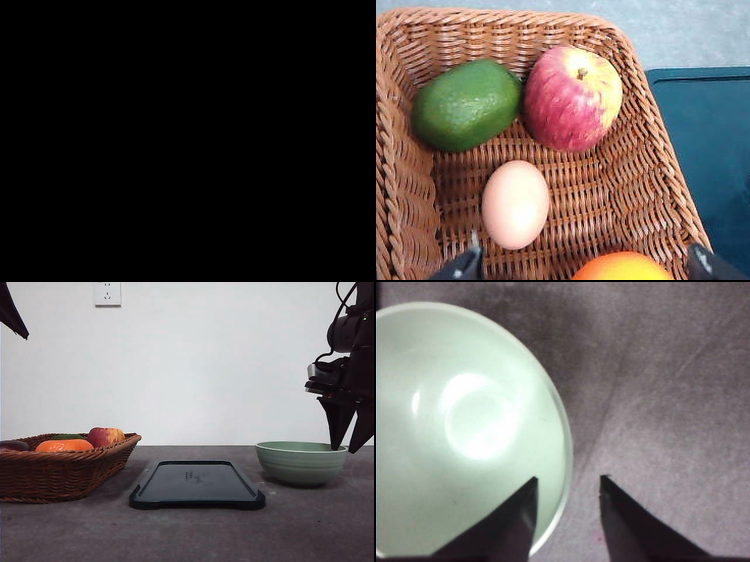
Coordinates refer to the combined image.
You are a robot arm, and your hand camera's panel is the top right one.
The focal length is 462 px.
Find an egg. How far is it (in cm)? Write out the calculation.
Location: (515, 203)
Edges: (516, 160), (516, 249)
Span in pixels = 249 - 160 = 89 px
Real span ≈ 6.0 cm
Distance = focal length · real span / span in pixels = 462 · 6.0 / 89 = 31.1 cm
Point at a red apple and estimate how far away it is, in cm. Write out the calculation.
Location: (573, 96)
Edges: (551, 148), (591, 52)
Span in pixels = √((591 - 551)² + (148 - 52)²) = 104 px
Real span ≈ 7.7 cm
Distance = focal length · real span / span in pixels = 462 · 7.7 / 104 = 34.2 cm
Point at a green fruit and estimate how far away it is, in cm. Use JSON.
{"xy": [467, 103], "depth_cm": 30.2}
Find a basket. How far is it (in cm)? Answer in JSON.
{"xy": [393, 168], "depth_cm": 26.9}
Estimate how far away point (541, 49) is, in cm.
37.3
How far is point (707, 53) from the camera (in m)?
0.50
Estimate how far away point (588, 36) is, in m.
0.38
